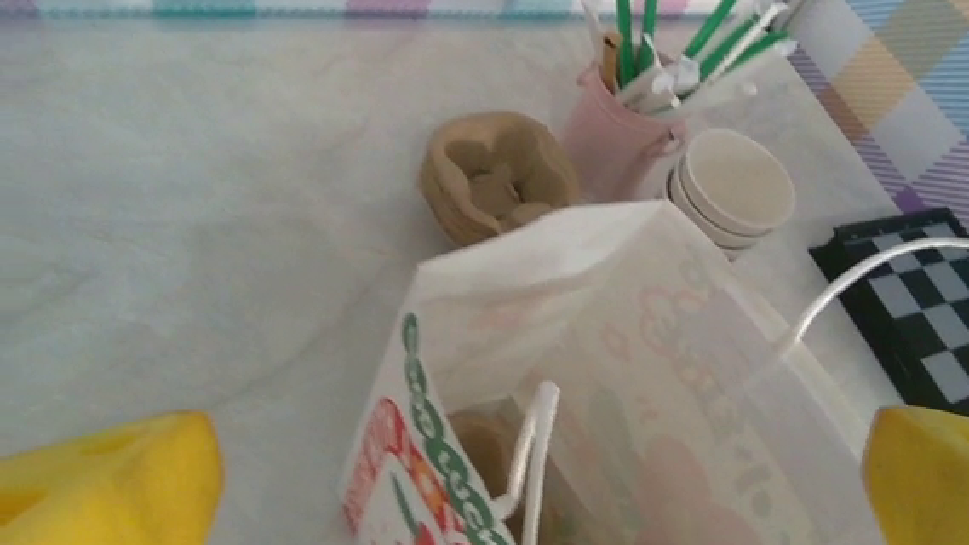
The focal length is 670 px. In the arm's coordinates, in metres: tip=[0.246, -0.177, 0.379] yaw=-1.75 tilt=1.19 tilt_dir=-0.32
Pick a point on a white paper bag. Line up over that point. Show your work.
White paper bag: at (705, 470)
Going straight down, the gripper lands: below the image
Error right in the image ≈ 0.144 m
Error up in the image ≈ 0.068 m
Image right, in the arm's axes = (cos(yaw), sin(yaw)) = (cos(-1.75), sin(-1.75)) = (-0.178, -0.984)
Image up, in the arm's axes = (-sin(yaw), cos(yaw)) = (0.984, -0.178)
Move = error right × image right + error up × image up = 0.144 × (-0.178, -0.984) + 0.068 × (0.984, -0.178) = (0.041, -0.154) m
Target = tip + move = (0.246, -0.177) + (0.041, -0.154) = (0.287, -0.331) m
Distance to move = √(0.041² + (-0.154)²) = 0.159 m
Lined up before the move (within 0.02 m)? 0.159 ≥ 0.02, so no
